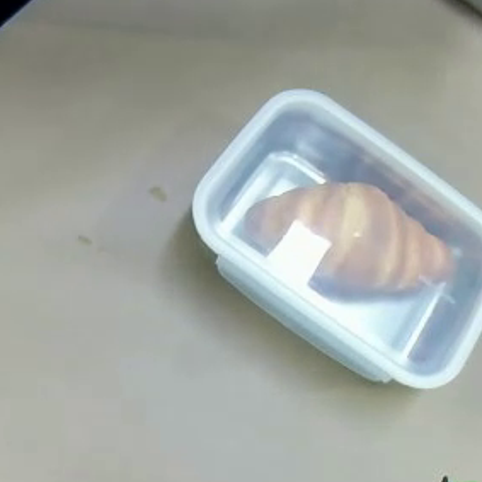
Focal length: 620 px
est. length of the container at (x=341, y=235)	0.194 m
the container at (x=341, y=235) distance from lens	0.384 m
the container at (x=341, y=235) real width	0.136 m
